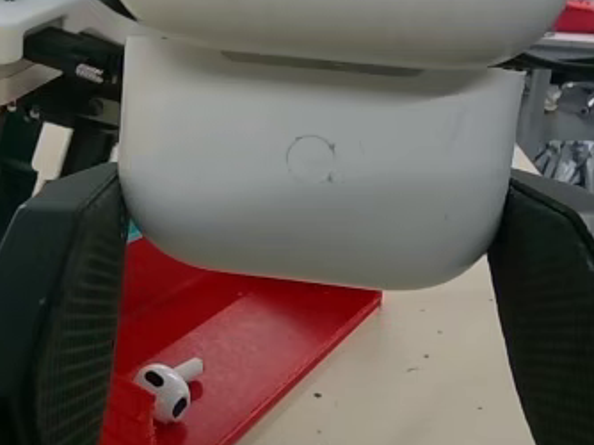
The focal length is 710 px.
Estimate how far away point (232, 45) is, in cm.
8.2
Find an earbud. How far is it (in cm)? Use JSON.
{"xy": [166, 376], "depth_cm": 22.5}
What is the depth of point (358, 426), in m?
0.243
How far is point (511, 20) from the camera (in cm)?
7.5
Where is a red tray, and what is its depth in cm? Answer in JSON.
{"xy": [262, 331], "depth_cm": 28.7}
